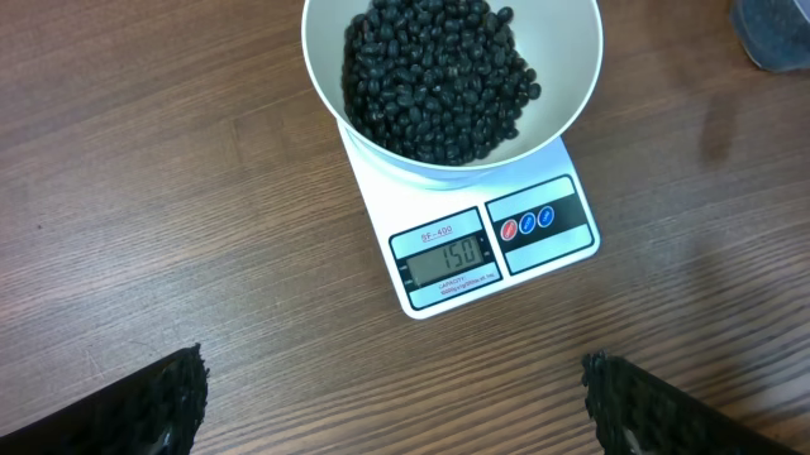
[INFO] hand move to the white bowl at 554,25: right: 9.6 centimeters, up: 7.4 centimeters and forward: 22.2 centimeters
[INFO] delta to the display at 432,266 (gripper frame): right: 1.9 centimeters, down: 7.8 centimeters and forward: 17.7 centimeters
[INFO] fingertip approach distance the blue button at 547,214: 19.9 centimeters
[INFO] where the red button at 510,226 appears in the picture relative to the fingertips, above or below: above
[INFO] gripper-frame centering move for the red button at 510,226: right: 7.5 centimeters and down: 5.6 centimeters
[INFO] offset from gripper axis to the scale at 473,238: right: 4.8 centimeters and down: 6.2 centimeters
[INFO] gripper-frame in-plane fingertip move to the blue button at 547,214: right: 10.2 centimeters and down: 4.8 centimeters
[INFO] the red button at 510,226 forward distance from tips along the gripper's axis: 19.3 centimeters
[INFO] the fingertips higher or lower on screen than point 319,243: lower
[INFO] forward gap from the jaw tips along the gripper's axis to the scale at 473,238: 18.8 centimeters
